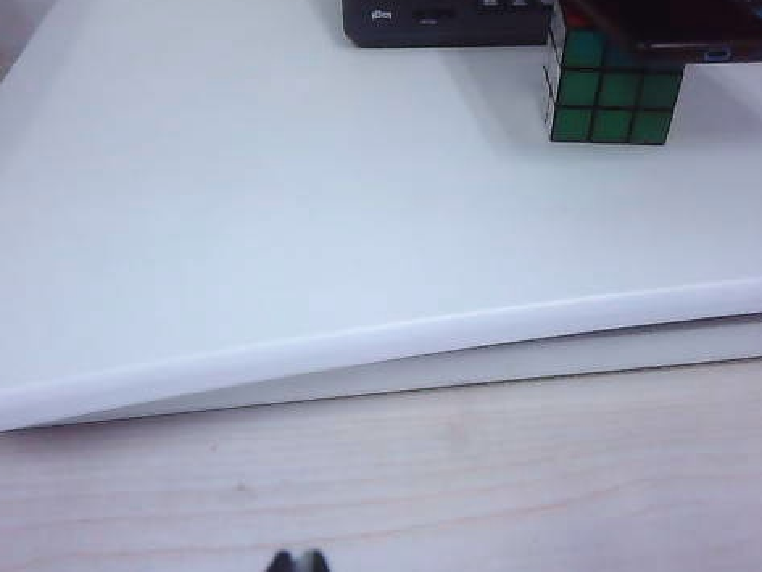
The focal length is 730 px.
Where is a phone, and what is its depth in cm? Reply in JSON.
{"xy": [662, 15], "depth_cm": 33.3}
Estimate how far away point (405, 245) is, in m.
0.304
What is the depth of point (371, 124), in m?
0.392
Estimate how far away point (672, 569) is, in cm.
24.0
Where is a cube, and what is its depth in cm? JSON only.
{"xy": [606, 95], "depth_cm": 36.2}
